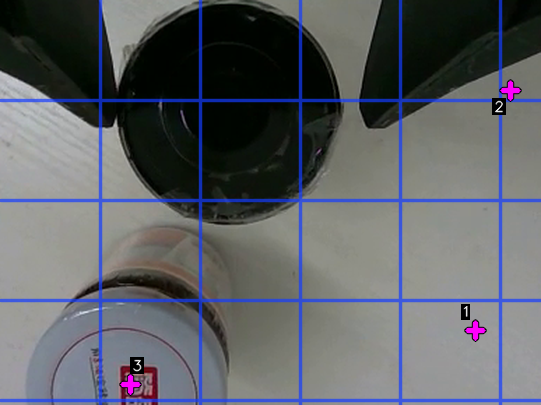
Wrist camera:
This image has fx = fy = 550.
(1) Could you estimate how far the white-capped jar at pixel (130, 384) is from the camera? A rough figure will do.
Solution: 6 inches
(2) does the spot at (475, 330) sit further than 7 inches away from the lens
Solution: yes
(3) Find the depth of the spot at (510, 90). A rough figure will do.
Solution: 10 inches
